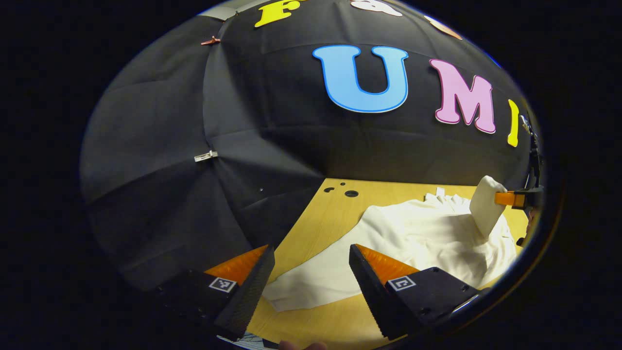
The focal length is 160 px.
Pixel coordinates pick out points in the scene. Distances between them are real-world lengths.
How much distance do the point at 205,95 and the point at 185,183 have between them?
0.384m

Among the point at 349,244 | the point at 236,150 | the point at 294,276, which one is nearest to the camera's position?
the point at 294,276

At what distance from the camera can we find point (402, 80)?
35.3 cm

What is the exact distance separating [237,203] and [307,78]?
621mm

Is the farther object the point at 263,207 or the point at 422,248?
the point at 263,207

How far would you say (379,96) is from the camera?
0.416 meters

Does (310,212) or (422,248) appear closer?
(422,248)

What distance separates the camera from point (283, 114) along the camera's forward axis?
0.553 meters

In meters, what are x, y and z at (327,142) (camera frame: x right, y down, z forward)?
(0.066, -0.161, 0.586)

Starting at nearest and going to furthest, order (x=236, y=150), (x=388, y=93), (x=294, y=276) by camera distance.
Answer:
(x=294, y=276)
(x=388, y=93)
(x=236, y=150)

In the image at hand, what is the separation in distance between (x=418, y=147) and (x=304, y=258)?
1.893 ft

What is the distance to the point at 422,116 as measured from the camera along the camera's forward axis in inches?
15.99

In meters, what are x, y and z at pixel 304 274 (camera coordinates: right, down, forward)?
(-0.011, 0.217, 0.257)

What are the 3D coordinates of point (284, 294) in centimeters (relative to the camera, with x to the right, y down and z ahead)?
(-4.8, 24.3, 21.1)

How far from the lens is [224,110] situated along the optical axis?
1.629 ft

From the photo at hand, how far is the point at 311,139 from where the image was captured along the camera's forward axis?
59.3 centimetres

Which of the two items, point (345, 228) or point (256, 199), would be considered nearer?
point (345, 228)

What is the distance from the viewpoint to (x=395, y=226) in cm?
34.7

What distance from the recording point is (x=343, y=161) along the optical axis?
0.622m

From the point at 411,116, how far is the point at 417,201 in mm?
335

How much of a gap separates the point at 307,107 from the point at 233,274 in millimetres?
576

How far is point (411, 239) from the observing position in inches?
12.25

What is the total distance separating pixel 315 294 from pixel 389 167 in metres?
0.570
